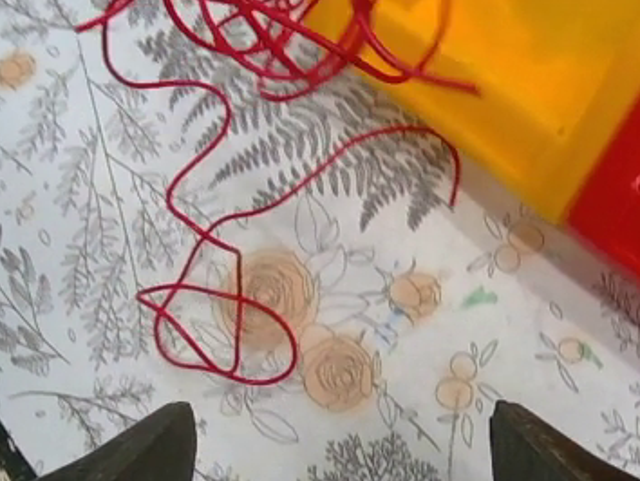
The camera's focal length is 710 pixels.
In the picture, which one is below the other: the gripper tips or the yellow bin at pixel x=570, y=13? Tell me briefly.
The gripper tips appear below the yellow bin at pixel x=570, y=13 in the picture.

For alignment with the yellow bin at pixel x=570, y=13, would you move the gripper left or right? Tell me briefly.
Right!

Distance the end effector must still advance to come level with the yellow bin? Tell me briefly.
Approximately 7.1 inches.

